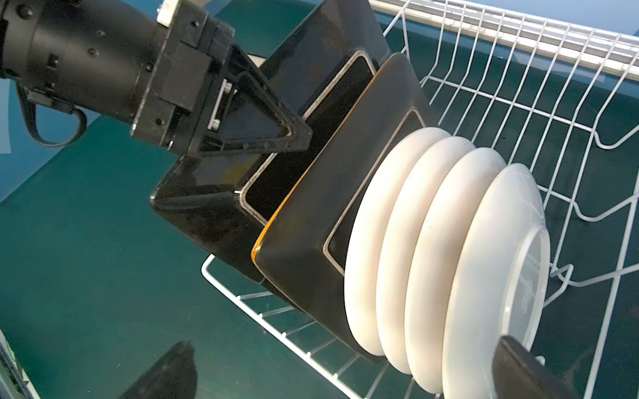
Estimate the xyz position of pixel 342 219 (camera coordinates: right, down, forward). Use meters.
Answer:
(0.017, 0.012, 0.235)

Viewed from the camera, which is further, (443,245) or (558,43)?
(558,43)

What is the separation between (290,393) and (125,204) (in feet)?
1.19

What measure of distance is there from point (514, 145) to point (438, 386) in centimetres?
32.2

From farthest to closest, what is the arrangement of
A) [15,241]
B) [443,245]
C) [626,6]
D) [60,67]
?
[15,241], [626,6], [443,245], [60,67]

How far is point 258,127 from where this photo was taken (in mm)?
207

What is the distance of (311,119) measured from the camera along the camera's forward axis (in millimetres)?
241

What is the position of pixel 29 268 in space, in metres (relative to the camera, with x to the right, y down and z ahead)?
(-0.419, 0.090, 0.509)

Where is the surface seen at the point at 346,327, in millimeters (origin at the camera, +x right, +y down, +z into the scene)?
(22, 94, 269)

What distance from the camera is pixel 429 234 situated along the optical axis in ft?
0.73

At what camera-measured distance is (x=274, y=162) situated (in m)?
0.24

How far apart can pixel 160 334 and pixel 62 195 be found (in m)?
0.31

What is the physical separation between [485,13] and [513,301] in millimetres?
382

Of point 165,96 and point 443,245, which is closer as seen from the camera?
point 165,96

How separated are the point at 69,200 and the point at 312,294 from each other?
1.667ft

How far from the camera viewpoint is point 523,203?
0.781ft

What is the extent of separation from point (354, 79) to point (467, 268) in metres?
0.15

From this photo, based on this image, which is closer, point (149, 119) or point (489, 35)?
point (149, 119)

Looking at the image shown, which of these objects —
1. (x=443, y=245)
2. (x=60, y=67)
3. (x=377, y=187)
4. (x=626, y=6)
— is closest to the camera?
(x=60, y=67)

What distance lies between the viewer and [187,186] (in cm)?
21.5

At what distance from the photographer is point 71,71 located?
14.8 centimetres

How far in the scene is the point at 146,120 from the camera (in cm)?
15.3

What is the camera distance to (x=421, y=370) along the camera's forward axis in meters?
0.23
